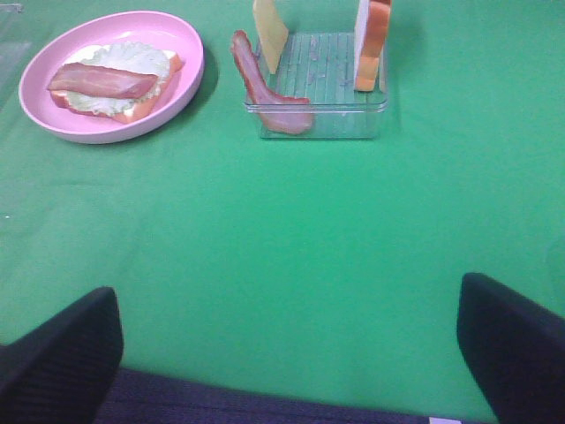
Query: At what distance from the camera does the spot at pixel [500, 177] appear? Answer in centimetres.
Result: 38.6 centimetres
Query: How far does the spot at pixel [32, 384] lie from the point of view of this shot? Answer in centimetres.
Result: 8.1 centimetres
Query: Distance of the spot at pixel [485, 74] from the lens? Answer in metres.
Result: 0.461 metres
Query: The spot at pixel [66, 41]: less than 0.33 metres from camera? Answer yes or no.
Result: No
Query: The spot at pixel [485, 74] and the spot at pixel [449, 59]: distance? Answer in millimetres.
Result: 42 millimetres
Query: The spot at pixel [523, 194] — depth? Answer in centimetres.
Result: 37.3 centimetres
